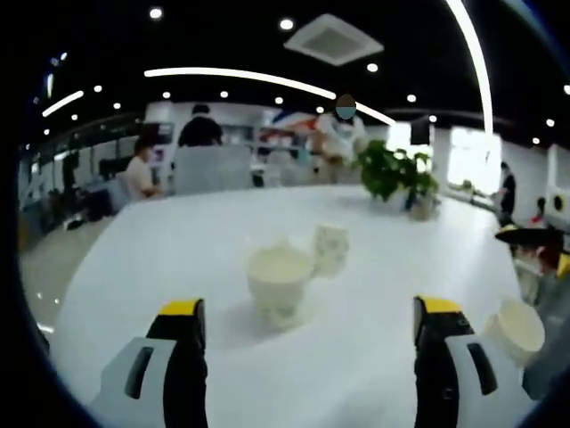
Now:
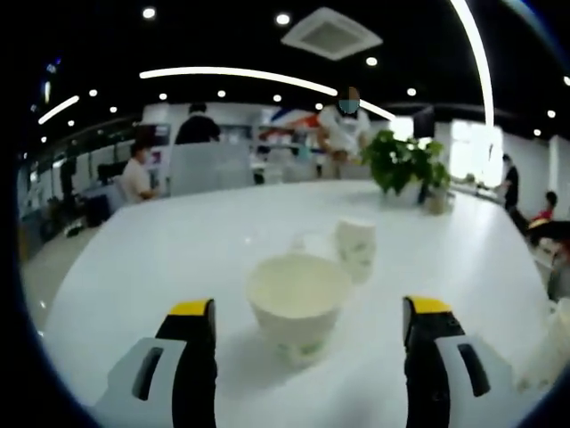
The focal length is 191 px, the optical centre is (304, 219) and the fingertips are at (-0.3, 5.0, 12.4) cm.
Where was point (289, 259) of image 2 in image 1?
[273, 250]
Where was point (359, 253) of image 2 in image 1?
[334, 250]
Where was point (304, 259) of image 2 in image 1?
[284, 250]
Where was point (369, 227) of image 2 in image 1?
[341, 229]
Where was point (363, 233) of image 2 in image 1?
[336, 233]
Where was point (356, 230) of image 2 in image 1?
[330, 231]
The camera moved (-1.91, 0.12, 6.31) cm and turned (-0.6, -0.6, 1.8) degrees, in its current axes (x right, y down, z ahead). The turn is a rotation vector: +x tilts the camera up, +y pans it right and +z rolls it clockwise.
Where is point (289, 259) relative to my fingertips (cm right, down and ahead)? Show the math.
Match in image 1: (273, 250)
Lens distortion: small
Corrected for the turn = (273, 250) rotated by (0.6, 0.6, -1.8) degrees = (276, 249)
Parallax in x = 276 - 289 = -13 px
Pixels from centre = 276 - 304 = -28 px
Depth = (focal length * move right - pixels from centre * move ahead) / parallax = (191 * (-1.91) - (-28) * 6.31) / (-13) = (-364.81 - (-176.68)) / (-13) = -188.13 / (-13) = 14.5 cm
Right of the camera = (x - centre x) * depth / focal length = (289 - 304) * 14.5 / 191 = -1.1 cm
Down from the camera = (y - centre y) * depth / focal length = (259 - 219) * 14.5 / 191 = 3.0 cm
From the fingertips = (right, down, depth) - fingertips = (-1.1, 3.0, 14.5) - (-0.3, 5.0, 12.4) = (-0.8, -2.0, 2.1) cm
Would closing now pinch that exact spot? no
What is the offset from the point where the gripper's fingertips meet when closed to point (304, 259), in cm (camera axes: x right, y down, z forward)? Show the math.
Match in image 1: (284, 250)
Lens distortion: small
Corrected for the turn = (284, 250) rotated by (0.6, 0.6, -1.8) degrees = (287, 248)
Parallax in x = 287 - 304 = -17 px
Pixels from centre = 287 - 304 = -17 px
Depth = (focal length * move right - pixels from centre * move ahead) / parallax = (191 * (-1.91) - (-17) * 6.31) / (-17) = (-364.81 - (-107.27)) / (-17) = -257.54 / (-17) = 15.1 cm
Right of the camera = (x - centre x) * depth / focal length = (304 - 304) * 15.1 / 191 = 0.0 cm
Down from the camera = (y - centre y) * depth / focal length = (259 - 219) * 15.1 / 191 = 3.2 cm
From the fingertips = (right, down, depth) - fingertips = (0.0, 3.2, 15.1) - (-0.3, 5.0, 12.4) = (0.3, -1.8, 2.7) cm
Would closing now pinch that exact spot? no
